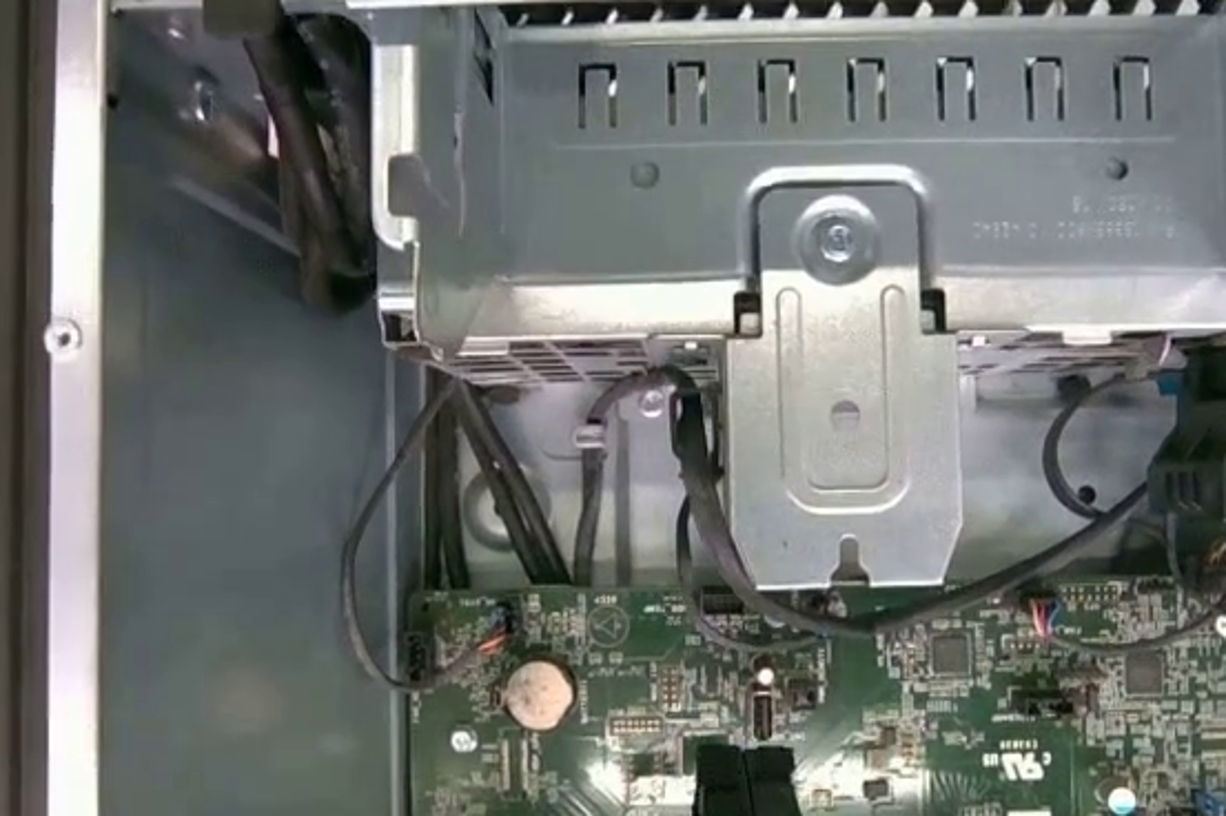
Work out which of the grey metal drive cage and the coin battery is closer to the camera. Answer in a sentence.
That would be the grey metal drive cage.

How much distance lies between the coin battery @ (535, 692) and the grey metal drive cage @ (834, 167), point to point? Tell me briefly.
Looks like 7 inches.

